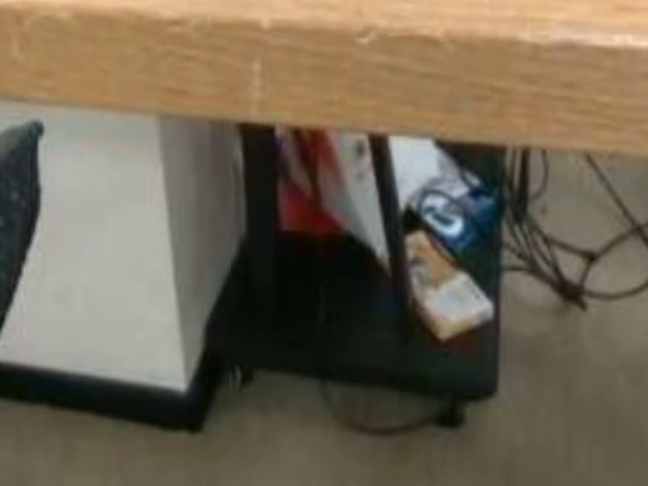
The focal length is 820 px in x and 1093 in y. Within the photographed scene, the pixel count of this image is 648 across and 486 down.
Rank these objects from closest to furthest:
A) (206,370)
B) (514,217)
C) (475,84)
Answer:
1. (475,84)
2. (206,370)
3. (514,217)

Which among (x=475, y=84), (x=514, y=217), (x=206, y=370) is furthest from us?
(x=514, y=217)

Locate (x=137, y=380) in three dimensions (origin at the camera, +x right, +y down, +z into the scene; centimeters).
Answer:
(-27.3, 14.8, 122.2)

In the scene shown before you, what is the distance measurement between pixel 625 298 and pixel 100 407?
85.4 cm

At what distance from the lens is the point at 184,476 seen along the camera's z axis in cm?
116.8

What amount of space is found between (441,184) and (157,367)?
21.63 inches

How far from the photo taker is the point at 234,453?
1.198m

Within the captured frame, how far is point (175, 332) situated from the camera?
3.828ft

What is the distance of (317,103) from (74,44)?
0.206ft

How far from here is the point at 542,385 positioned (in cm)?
126.2

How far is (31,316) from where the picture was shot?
1221 mm

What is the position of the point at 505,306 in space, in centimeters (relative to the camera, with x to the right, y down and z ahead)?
(30.2, 7.6, 138.7)

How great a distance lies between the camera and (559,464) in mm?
1155

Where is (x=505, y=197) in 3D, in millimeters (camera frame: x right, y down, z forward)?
(337, -66, 1534)

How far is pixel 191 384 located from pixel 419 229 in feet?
1.353

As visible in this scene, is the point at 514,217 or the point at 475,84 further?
the point at 514,217

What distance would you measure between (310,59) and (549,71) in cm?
5.3

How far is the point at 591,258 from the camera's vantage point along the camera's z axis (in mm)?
1459

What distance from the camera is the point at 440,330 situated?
3.965ft

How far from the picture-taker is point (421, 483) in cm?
114.6

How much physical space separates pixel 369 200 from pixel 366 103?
42.68 inches

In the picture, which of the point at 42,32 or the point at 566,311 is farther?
the point at 566,311
